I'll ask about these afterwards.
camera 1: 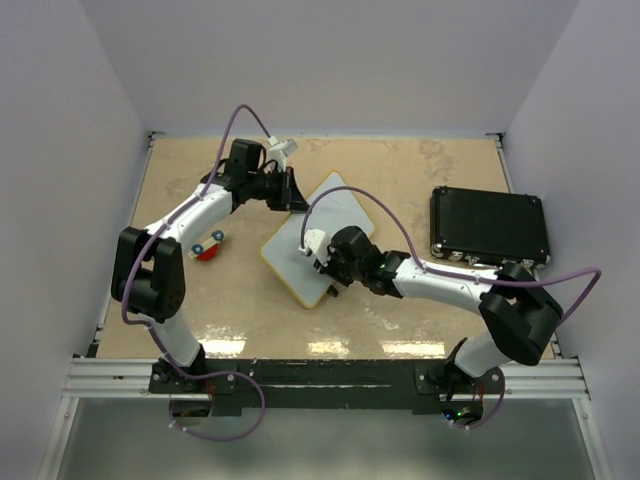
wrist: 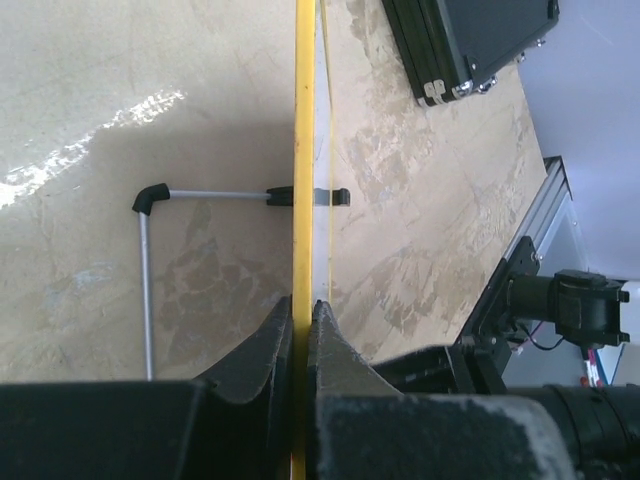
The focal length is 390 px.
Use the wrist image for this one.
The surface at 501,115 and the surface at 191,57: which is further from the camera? The surface at 501,115.
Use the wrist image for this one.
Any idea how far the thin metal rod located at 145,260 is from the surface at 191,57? 0.143 m.
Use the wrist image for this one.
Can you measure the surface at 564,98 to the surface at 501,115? 0.149 m.
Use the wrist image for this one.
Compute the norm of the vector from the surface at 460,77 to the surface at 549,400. 0.299 m.
